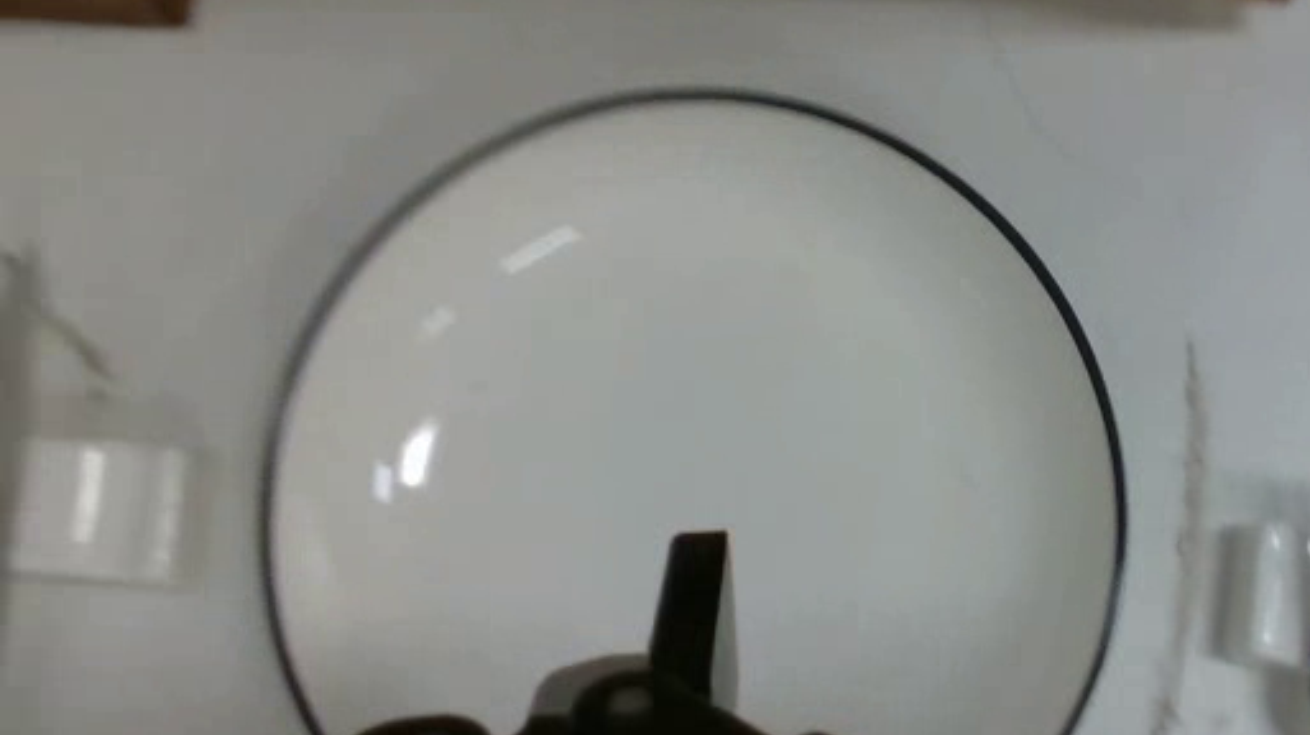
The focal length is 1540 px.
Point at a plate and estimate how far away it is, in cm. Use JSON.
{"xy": [667, 315], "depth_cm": 35.9}
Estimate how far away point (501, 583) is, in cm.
35.1
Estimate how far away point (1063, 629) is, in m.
0.33
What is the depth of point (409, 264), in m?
0.34
